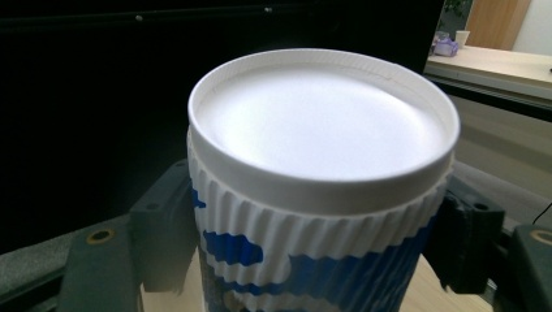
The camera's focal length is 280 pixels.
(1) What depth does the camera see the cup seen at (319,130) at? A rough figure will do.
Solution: 3 inches.
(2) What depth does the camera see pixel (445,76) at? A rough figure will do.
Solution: 57 inches.
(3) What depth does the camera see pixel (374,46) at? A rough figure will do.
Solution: 47 inches.
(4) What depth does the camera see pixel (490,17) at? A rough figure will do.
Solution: 124 inches.
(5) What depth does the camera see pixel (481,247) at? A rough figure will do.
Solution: 3 inches.
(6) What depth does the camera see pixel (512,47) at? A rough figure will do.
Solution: 127 inches.
